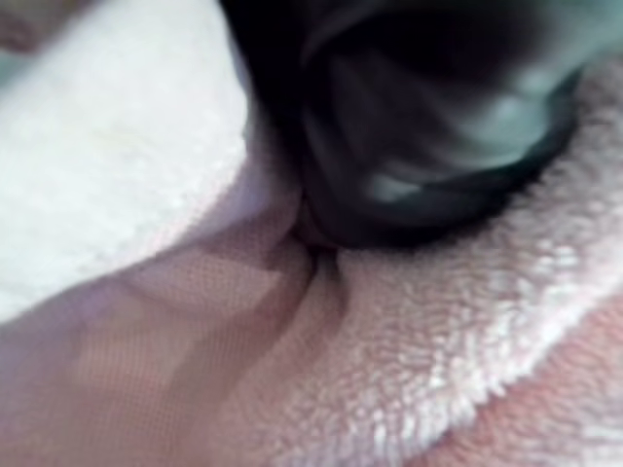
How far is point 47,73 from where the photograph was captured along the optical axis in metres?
0.07

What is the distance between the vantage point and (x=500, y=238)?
6.9 cm

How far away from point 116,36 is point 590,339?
130mm

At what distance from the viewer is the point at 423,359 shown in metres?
0.07

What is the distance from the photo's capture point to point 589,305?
0.213 ft

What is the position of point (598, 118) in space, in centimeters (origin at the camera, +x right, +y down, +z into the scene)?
(5.9, -2.7, 6.1)

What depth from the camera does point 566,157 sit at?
69 millimetres

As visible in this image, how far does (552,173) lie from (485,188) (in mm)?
19

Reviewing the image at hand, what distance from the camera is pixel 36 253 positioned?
0.274 feet

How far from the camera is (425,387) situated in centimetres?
7.0

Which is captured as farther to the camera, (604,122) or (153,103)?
(153,103)

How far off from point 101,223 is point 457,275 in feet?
0.32

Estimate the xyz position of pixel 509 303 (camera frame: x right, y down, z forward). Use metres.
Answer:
(0.046, 0.014, 0.071)

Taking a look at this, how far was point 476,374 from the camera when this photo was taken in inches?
2.65

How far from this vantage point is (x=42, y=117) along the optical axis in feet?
0.24

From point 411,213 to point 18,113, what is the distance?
99mm

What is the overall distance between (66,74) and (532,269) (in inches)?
4.82

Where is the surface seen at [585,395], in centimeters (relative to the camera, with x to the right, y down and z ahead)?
(5.8, 3.3, 6.3)

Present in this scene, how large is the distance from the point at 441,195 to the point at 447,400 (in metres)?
0.05
